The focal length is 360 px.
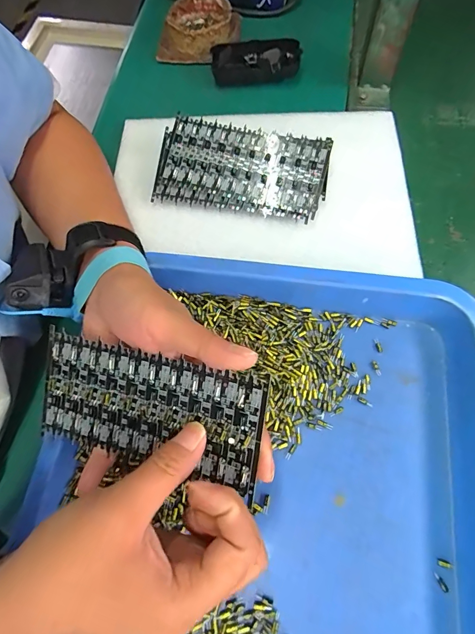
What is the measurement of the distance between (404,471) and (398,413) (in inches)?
1.71

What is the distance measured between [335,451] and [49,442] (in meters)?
0.23

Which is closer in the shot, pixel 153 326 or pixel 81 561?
pixel 81 561

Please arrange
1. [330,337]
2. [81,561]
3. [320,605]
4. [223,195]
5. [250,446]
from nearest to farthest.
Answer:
[81,561] → [250,446] → [320,605] → [330,337] → [223,195]

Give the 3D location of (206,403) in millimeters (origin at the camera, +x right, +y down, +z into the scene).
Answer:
(-20, 54, 234)

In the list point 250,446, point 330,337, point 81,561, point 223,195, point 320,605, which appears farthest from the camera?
point 223,195

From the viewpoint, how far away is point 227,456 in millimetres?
231

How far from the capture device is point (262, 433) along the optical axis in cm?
22.2

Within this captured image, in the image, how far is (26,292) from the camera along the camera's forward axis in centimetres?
26.3

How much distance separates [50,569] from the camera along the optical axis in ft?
0.58

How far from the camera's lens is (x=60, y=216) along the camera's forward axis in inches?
13.40

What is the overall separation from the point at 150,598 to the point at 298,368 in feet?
0.63

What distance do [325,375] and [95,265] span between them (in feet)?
0.70

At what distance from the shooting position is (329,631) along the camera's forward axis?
25.9 cm

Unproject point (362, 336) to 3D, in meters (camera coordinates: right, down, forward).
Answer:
(0.115, 0.017, 0.331)

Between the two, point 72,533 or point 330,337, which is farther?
point 330,337

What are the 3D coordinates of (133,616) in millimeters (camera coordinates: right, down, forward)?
(-48, 138, 175)

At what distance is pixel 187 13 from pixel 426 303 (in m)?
0.49

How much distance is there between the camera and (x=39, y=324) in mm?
334

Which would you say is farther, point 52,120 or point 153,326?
point 52,120

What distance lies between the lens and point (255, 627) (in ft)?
0.86

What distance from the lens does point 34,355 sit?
1.156 ft

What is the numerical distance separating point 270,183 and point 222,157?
57 millimetres
